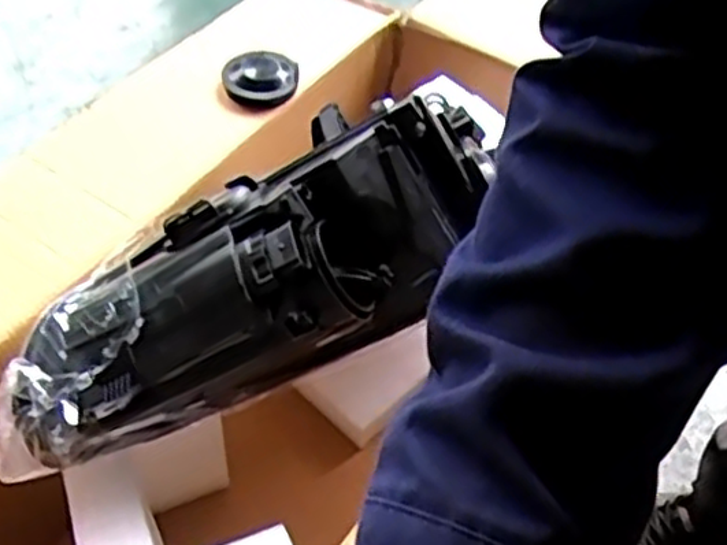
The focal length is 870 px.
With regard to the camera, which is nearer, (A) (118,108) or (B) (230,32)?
(A) (118,108)

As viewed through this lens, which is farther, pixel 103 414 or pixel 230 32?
pixel 230 32

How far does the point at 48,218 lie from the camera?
82.7 centimetres

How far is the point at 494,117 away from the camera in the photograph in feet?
3.092

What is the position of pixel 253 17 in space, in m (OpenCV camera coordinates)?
(-0.128, -0.298, 1.012)

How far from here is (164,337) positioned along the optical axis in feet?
1.974

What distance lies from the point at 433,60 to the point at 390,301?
0.514m

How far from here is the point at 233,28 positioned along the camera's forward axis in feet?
3.222

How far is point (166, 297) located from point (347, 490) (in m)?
0.451

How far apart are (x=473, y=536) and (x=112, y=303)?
451 millimetres

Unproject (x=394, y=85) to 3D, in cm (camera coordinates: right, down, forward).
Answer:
(3.9, -22.8, 105.7)

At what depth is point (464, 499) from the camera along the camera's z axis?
0.826ft

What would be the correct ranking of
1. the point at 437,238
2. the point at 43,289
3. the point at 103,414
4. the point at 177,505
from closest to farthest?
the point at 103,414, the point at 437,238, the point at 43,289, the point at 177,505

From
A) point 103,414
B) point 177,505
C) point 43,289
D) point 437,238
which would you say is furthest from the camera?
point 177,505

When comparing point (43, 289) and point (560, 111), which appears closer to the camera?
point (560, 111)

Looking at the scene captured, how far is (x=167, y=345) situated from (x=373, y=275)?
16.3 centimetres

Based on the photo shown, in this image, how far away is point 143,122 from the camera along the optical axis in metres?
0.916

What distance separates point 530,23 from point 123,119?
569 millimetres

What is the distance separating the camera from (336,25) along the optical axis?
1157 millimetres

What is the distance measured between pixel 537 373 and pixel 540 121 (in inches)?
3.50

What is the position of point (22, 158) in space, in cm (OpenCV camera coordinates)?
(-31.3, -10.5, 80.1)

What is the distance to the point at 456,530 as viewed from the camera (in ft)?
0.811

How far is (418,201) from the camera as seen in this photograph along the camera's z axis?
67.2 cm
